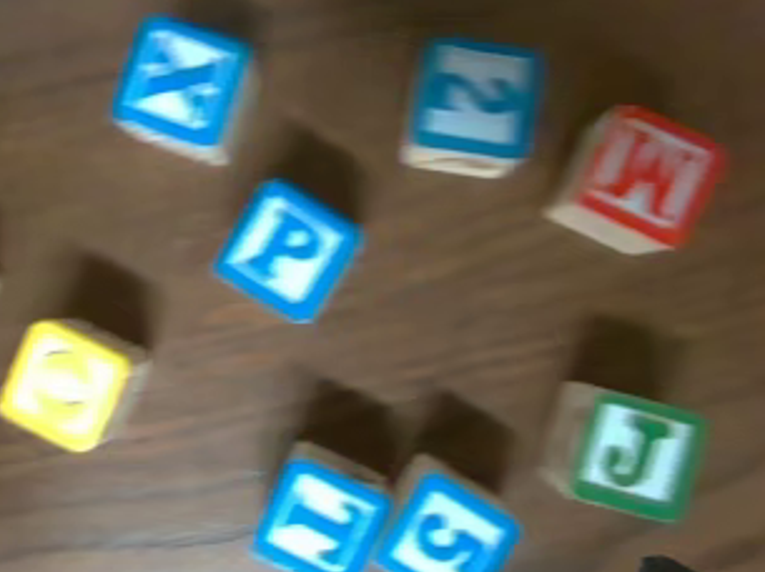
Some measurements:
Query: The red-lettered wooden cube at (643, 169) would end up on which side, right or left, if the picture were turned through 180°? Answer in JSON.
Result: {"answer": "left"}
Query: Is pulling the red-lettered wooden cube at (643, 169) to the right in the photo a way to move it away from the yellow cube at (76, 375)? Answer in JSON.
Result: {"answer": "yes"}
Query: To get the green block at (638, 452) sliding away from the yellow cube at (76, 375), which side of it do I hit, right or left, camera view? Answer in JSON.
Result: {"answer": "left"}
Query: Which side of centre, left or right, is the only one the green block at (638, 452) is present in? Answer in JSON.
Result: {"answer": "right"}
